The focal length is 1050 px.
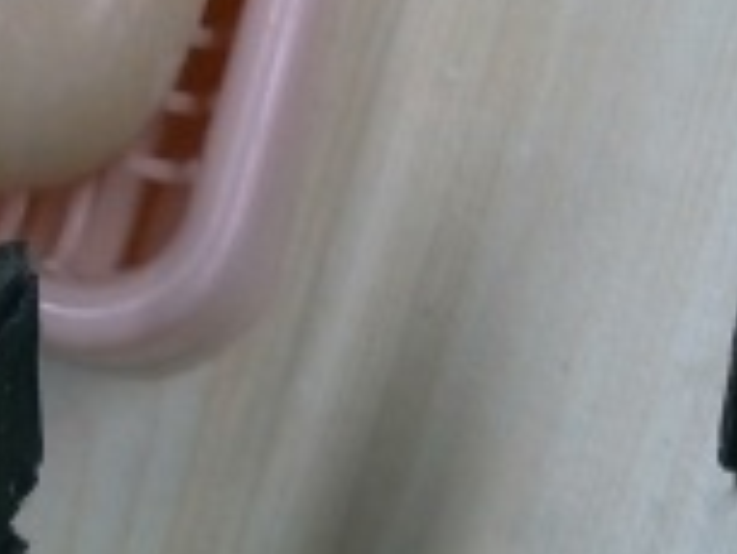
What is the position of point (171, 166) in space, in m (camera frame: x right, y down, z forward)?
(-0.026, -0.014, 0.134)

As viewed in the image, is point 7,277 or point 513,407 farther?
point 513,407

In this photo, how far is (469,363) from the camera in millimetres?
156

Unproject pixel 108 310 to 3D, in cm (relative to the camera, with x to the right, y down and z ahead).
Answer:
(-3.1, 0.4, 12.3)

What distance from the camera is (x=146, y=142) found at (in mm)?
139

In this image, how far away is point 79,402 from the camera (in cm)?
15.2

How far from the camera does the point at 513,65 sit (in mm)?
163

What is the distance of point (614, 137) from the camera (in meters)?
0.162

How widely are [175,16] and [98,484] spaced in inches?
2.71

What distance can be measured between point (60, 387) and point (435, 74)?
2.91 inches

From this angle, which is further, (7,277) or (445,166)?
(445,166)

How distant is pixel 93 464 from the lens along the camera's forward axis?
151 millimetres

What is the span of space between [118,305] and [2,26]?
3.5 centimetres

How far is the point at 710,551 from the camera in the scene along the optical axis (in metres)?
0.154

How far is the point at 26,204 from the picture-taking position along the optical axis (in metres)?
0.135

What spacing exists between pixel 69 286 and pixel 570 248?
7.5 centimetres

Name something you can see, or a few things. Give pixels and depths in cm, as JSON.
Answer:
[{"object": "pink soap dish", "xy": [286, 103], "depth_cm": 13.0}]
